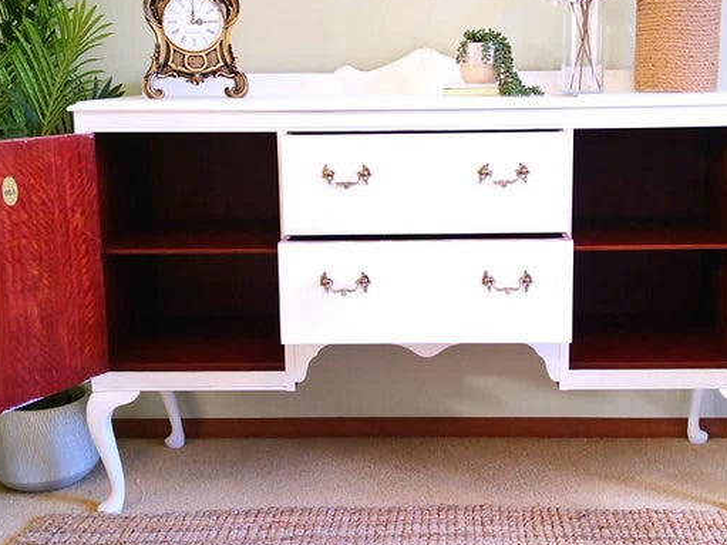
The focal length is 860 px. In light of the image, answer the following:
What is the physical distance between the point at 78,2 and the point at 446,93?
1.01 metres

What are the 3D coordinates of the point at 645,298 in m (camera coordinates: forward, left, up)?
(2.15, -0.71, -0.07)

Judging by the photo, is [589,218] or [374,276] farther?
[589,218]

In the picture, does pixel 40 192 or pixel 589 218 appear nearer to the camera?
pixel 40 192

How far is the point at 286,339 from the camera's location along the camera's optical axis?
174cm

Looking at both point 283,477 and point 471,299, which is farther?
point 283,477

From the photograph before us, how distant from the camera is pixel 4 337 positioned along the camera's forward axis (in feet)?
5.45

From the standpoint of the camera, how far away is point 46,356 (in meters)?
1.74

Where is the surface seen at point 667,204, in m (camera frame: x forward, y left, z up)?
(2.10, -0.76, 0.17)

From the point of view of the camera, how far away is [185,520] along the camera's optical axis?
1908 mm

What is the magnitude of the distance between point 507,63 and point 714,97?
43cm

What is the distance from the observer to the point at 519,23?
2.10 m

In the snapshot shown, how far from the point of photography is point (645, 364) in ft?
5.82

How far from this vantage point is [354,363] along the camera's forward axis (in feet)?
7.54

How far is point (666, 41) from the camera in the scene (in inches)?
73.3

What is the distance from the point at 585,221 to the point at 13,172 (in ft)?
4.12

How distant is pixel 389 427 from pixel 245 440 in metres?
0.38

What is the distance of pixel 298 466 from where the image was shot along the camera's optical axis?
7.14 feet

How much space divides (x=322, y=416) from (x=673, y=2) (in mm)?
1353

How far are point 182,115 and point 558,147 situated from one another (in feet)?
2.46

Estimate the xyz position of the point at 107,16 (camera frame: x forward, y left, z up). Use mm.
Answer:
(2183, 644, 646)
